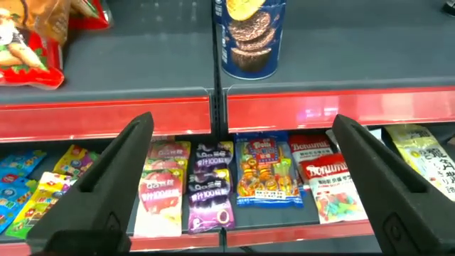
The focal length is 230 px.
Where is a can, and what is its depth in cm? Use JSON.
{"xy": [252, 18], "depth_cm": 20.7}
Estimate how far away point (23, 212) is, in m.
0.564
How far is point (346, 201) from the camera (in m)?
0.574
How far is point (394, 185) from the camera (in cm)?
8.1
